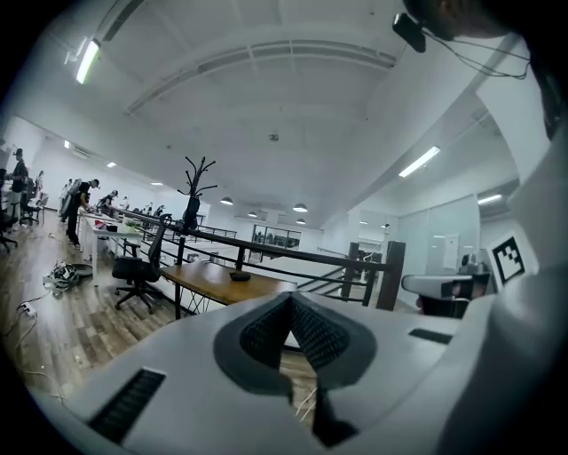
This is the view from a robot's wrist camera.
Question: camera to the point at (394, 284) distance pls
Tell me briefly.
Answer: The depth of the point at (394, 284) is 1199 mm.

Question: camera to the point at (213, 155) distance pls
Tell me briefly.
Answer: The depth of the point at (213, 155) is 3863 mm.

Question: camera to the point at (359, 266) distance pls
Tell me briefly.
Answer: The depth of the point at (359, 266) is 1238 mm.

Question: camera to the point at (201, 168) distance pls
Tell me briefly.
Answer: The depth of the point at (201, 168) is 1123 mm.

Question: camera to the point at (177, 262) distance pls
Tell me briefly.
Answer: The depth of the point at (177, 262) is 1020 mm.

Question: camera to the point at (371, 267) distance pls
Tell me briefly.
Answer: The depth of the point at (371, 267) is 1224 mm.

